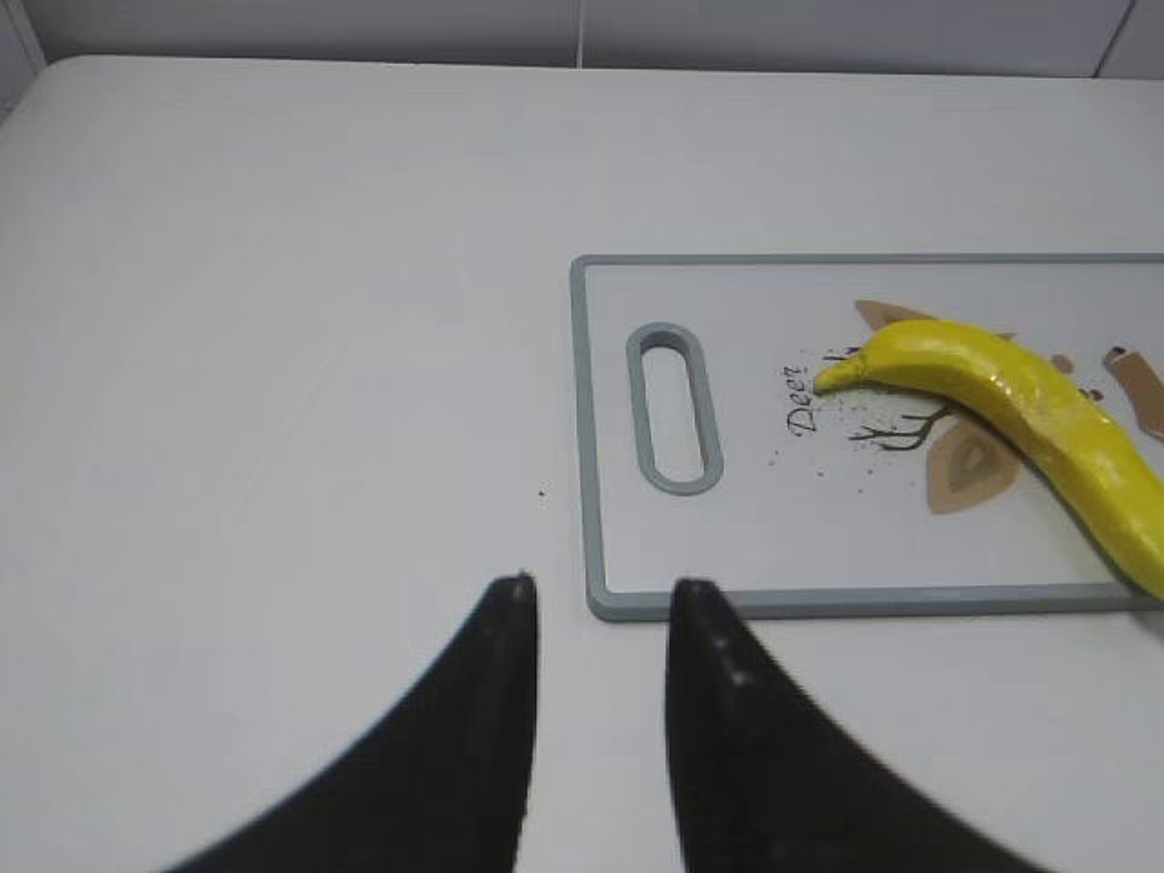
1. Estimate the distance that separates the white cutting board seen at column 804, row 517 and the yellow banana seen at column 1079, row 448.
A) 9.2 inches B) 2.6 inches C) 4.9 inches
C
